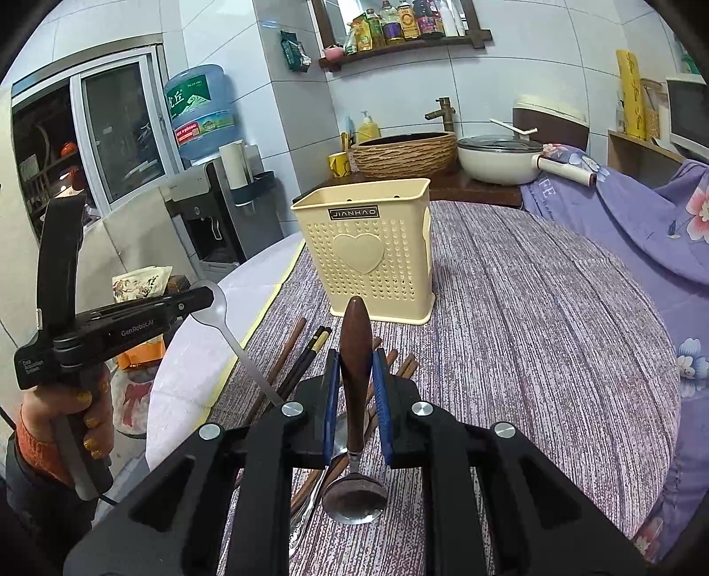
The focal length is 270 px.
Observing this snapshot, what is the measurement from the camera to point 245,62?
2.439 ft

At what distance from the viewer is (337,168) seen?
113.4 centimetres

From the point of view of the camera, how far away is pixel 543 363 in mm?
221

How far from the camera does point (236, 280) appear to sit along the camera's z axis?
519 millimetres

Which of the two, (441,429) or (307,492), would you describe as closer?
(441,429)

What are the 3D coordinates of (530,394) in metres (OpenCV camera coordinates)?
(0.164, 0.101, 0.201)

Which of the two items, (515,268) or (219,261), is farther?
(219,261)

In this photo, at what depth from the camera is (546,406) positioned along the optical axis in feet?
0.601

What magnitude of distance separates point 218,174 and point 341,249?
2.626 feet

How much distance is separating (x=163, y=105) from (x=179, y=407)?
1.302 m

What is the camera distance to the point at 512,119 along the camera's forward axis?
83.4cm

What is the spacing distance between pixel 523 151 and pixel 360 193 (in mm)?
578

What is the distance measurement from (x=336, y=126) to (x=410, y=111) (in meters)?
0.374

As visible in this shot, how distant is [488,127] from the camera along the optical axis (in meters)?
0.904

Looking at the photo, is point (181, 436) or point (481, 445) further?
point (181, 436)

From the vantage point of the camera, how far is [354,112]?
3.645 feet

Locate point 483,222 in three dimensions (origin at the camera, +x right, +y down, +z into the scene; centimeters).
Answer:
(26.4, -12.9, 50.3)
